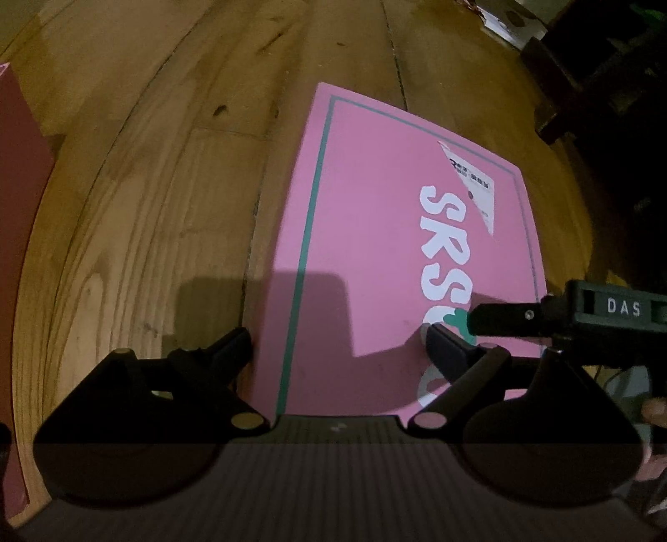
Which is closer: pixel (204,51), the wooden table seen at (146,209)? The wooden table seen at (146,209).
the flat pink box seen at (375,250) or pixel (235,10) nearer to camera The flat pink box seen at (375,250).
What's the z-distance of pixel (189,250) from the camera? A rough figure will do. 18 centimeters.
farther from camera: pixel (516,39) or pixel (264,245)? Pixel (516,39).
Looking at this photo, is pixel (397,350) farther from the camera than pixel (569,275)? No.
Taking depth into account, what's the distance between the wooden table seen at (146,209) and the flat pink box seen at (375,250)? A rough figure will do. 15 centimeters.
